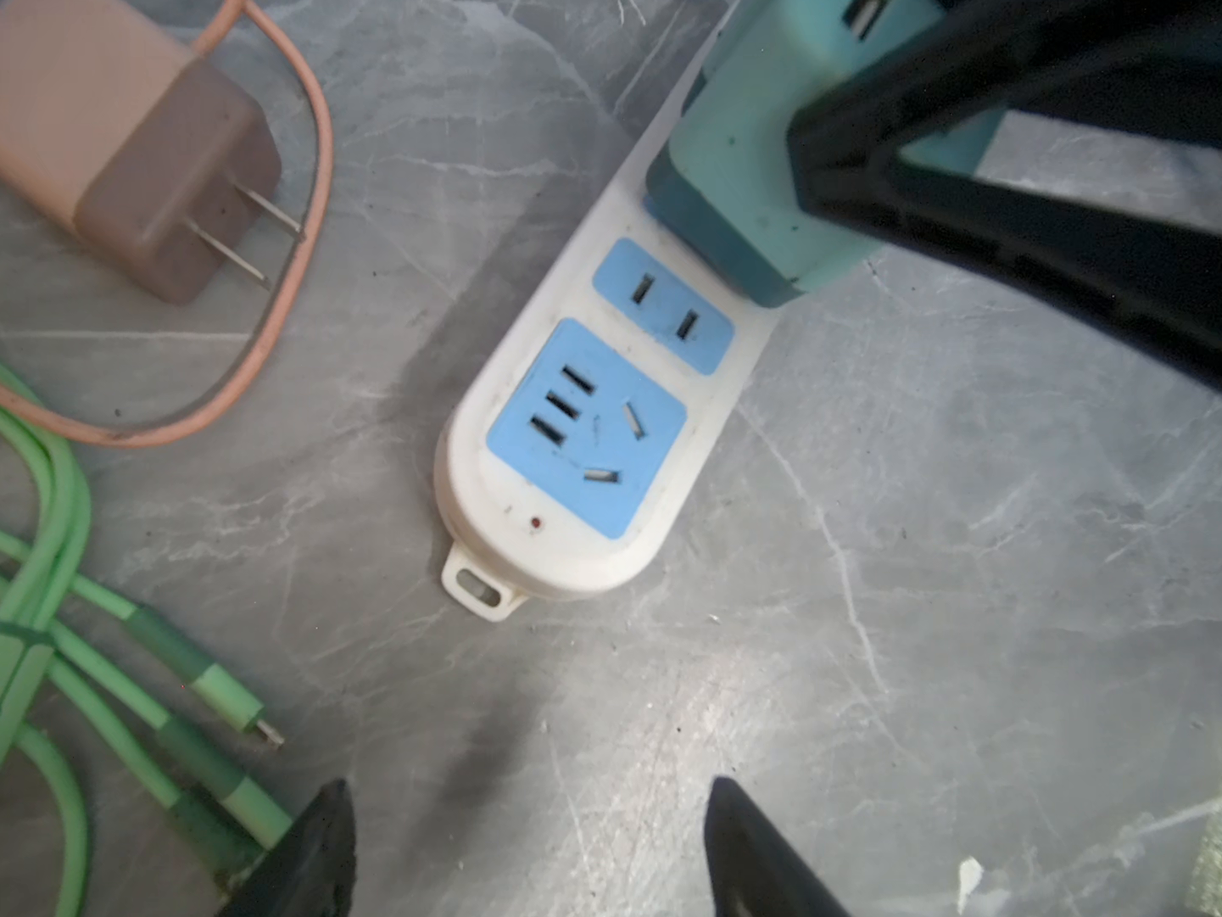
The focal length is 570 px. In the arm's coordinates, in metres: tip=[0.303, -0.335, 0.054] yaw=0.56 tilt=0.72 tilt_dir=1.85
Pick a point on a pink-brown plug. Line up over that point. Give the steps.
Pink-brown plug: pixel (108, 138)
Going straight down, the gripper lands at: (497, 756)
Offset right in the picture ~ -0.081 m
Offset up in the picture ~ 0.112 m
Picture right, in the arm's axes = (cos(yaw), sin(yaw)) = (cos(0.56), sin(0.56)) = (0.847, 0.531)
Picture up, in the arm's axes = (-sin(yaw), cos(yaw)) = (-0.531, 0.847)
Move = offset right * picture right + offset up * picture up = -0.081 * (0.847, 0.531) + 0.112 * (-0.531, 0.847) = (-0.128, 0.052) m
Target = tip + move = (0.303, -0.335) + (-0.128, 0.052) = (0.175, -0.283) m
Length of the move = sqrt((-0.128)**2 + 0.052**2) = 0.138 m
Already lined up (within 0.02 m)? 0.138 >= 0.02, so no
